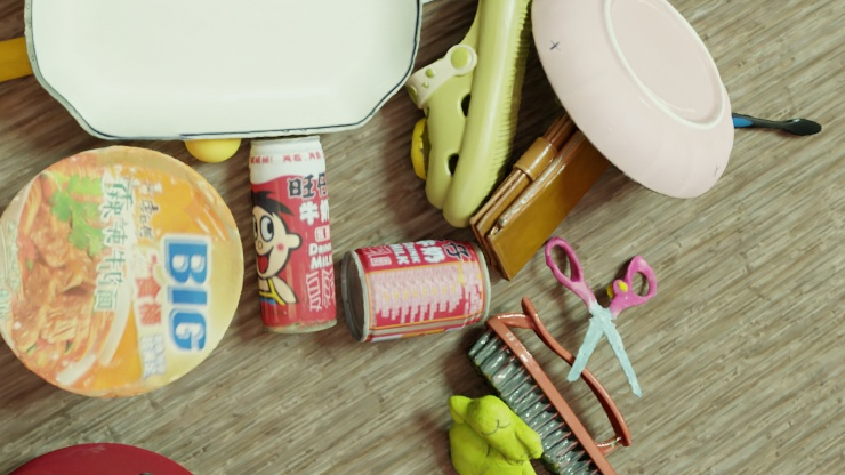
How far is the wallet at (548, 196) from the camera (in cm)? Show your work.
Edge pixels: (590, 143), (488, 263)
Real span ~ 11.4 cm
Apparent span = sqrt((590 - 488)**2 + (263 - 143)**2) = 157 px
Focal length ~ 1050 px
Depth = focal length * real span / apparent span = 1050 * 11.4 / 157 = 76.2 cm
